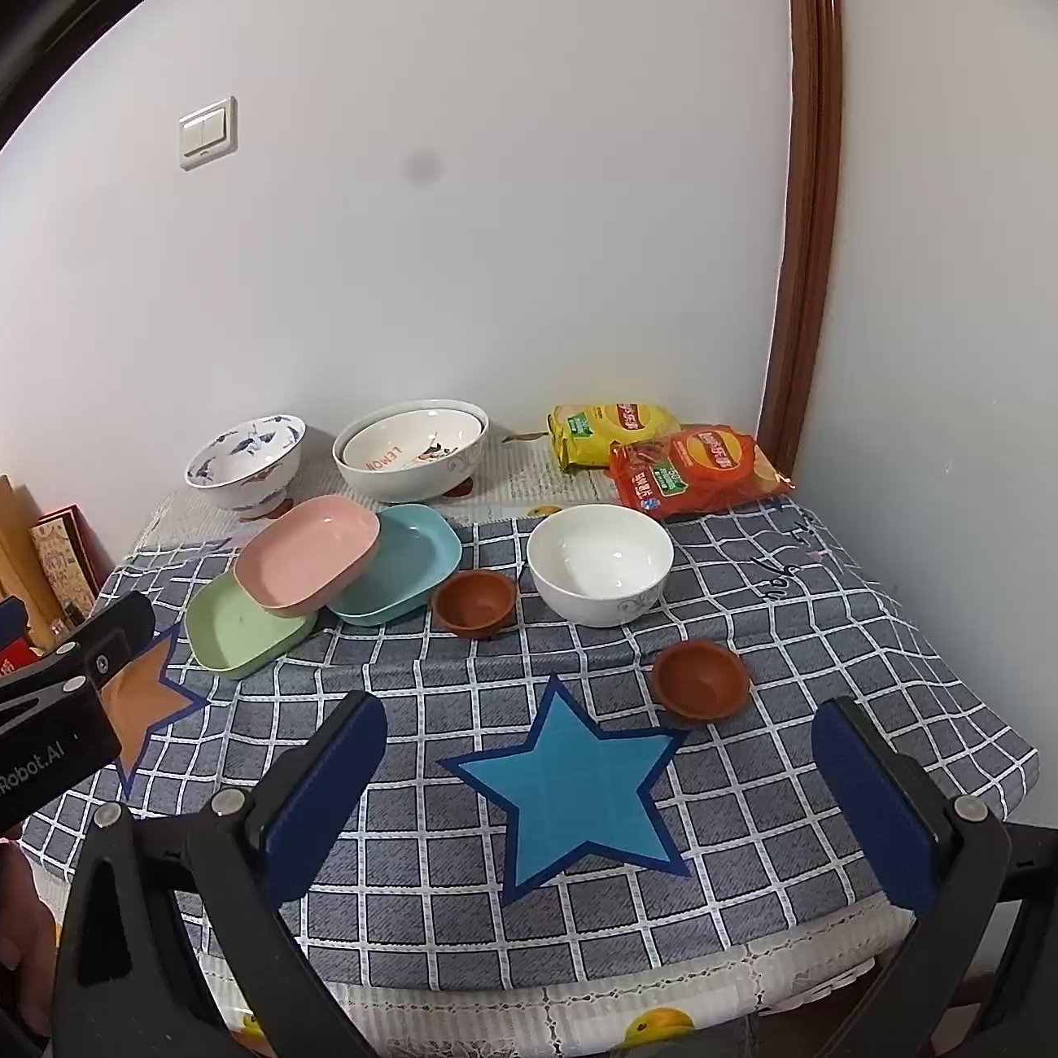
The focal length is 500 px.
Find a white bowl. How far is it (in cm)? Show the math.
Location: (601, 560)
Opposite edges: (528, 566), (671, 566)
Apparent span = 671 - 528 = 143 px
Actual span: about 12.0 cm
Distance = focal length * actual span / apparent span = 500 * 12.0 / 143 = 42.0 cm
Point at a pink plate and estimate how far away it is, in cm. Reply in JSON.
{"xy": [321, 545], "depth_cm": 44.3}
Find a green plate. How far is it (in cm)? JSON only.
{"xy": [234, 637], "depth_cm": 38.9}
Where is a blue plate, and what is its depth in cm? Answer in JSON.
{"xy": [420, 548], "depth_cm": 49.7}
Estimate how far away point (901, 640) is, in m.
0.419
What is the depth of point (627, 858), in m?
0.275
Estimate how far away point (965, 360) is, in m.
0.395
